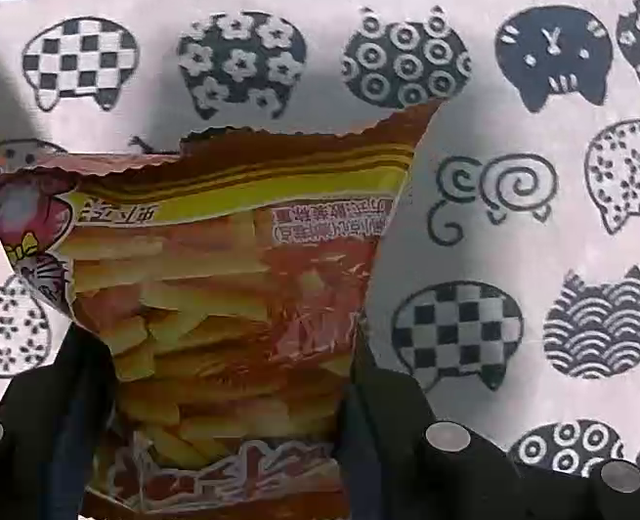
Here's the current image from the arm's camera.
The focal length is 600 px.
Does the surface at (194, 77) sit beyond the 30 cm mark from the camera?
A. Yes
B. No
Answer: B. No
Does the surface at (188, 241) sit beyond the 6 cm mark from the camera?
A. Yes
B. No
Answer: A. Yes
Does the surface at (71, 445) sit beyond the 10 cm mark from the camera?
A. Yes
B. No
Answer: B. No
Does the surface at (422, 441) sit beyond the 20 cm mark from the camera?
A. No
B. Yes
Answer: A. No
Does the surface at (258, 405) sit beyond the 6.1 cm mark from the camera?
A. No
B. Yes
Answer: B. Yes
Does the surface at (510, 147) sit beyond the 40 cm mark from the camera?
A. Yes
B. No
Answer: B. No
